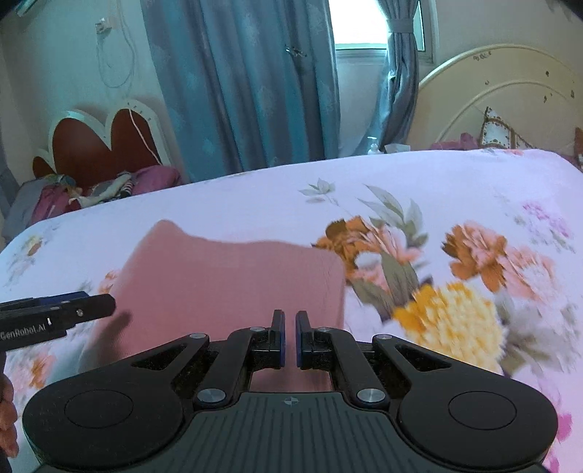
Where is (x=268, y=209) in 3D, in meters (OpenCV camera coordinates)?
(-0.035, -0.064, 0.405)

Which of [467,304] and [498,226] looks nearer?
[467,304]

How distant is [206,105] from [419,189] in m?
1.105

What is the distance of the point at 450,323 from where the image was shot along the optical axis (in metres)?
0.221

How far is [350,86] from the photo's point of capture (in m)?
1.070

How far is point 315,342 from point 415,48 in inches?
50.29

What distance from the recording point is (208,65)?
98.8 centimetres

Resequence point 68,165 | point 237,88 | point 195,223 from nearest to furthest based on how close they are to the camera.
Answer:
1. point 195,223
2. point 237,88
3. point 68,165

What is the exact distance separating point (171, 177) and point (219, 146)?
35.1 centimetres

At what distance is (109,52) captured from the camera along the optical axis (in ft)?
3.071

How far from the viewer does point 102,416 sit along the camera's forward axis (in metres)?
0.040

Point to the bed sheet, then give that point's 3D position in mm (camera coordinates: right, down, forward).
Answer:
[456,204], at (243, -70, 344)

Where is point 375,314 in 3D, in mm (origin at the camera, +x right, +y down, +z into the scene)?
(81, 62, 251)

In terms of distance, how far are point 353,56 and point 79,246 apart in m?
1.273

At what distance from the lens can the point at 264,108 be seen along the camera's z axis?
3.656ft

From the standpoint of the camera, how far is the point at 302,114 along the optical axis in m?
1.100

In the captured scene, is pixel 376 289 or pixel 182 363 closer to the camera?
pixel 182 363

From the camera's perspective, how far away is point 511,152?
443mm
